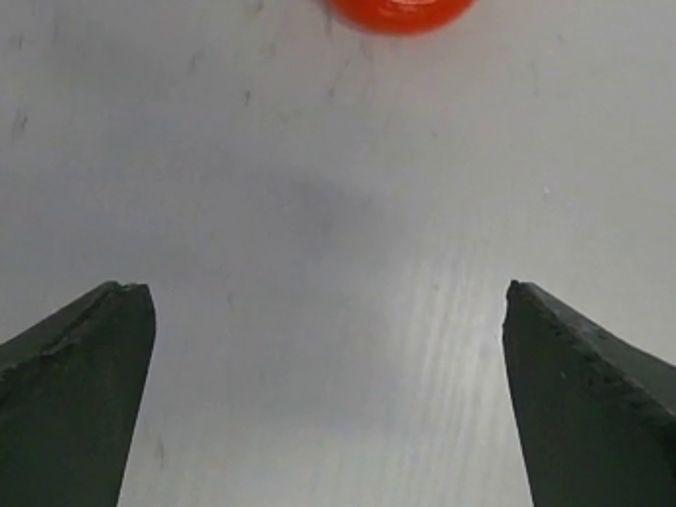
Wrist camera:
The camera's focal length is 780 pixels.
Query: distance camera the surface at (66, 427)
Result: 0.11m
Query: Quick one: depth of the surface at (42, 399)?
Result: 0.10m
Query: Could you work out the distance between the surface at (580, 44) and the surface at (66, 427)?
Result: 0.17m
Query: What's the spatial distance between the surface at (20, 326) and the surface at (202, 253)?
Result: 0.05m
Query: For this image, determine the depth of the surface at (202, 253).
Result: 0.21m
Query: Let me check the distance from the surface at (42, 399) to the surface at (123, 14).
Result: 0.13m
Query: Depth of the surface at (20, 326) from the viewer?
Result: 0.20m
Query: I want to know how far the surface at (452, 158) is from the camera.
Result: 0.21m
